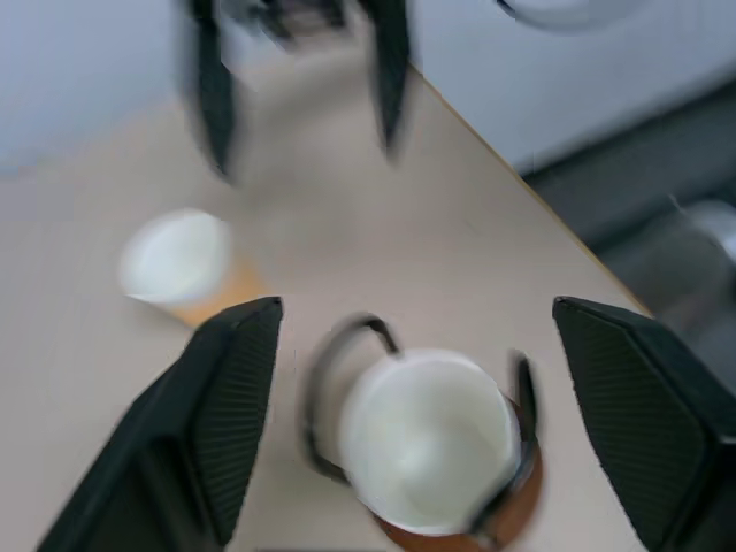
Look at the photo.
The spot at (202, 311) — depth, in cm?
It's roughly 30.5 cm from the lens.
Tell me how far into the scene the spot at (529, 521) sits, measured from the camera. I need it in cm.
Roughly 23.6 cm from the viewpoint.
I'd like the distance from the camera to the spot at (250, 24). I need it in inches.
The camera is 7.9 in from the spot at (250, 24).
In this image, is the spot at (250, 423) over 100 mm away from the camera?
No.
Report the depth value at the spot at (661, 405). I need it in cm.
The camera is 6.5 cm from the spot at (661, 405).
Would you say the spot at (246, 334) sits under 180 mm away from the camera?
Yes.
